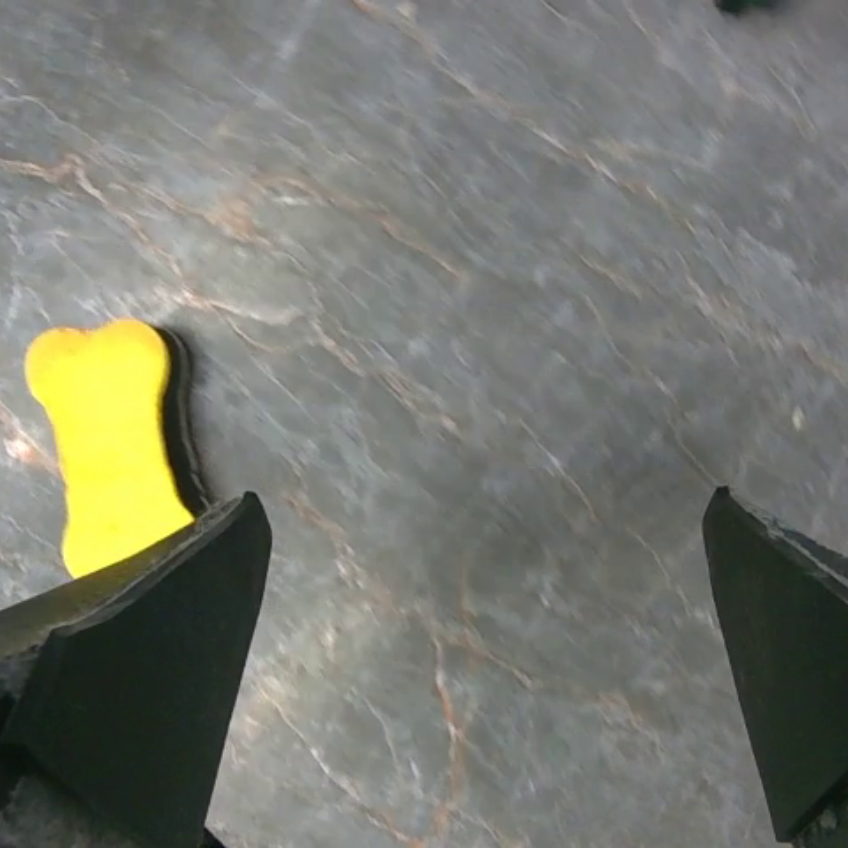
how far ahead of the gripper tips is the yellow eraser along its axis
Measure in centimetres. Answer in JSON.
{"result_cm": 5.9}
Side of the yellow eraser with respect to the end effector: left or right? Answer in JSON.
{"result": "left"}
